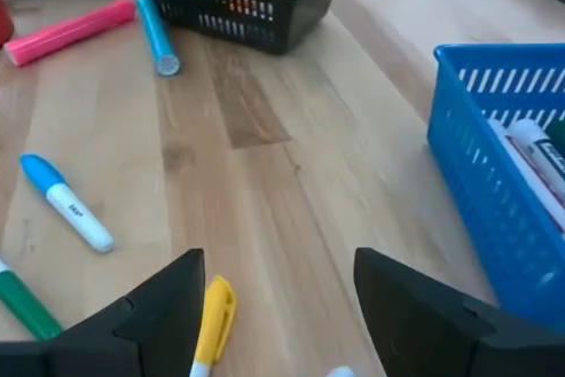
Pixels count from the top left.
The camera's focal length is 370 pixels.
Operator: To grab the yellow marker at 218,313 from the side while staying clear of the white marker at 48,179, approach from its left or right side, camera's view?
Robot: right
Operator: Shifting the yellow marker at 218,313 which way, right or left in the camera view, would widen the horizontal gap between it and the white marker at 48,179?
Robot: right
